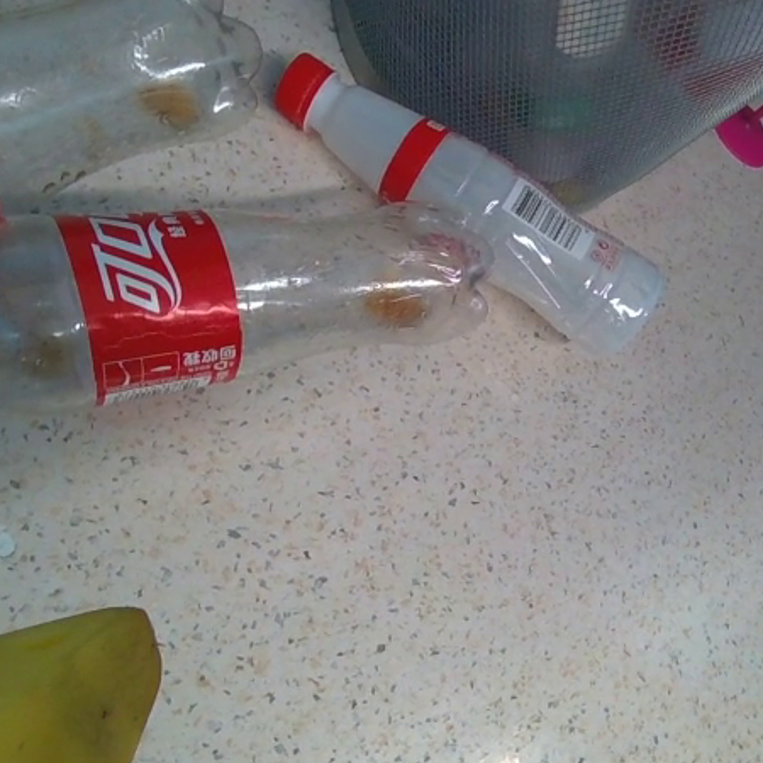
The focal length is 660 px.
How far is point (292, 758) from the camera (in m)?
0.236
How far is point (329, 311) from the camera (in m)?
0.238
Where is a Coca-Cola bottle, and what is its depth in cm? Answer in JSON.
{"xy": [56, 312], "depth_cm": 18.8}
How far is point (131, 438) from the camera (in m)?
0.241
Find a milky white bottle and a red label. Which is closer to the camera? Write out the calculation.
Milky white bottle: at (572, 272), depth ≈ 30.8 cm
Red label: at (151, 272), depth ≈ 20.0 cm
Compare the depths: 20.0 < 30.8
Answer: red label
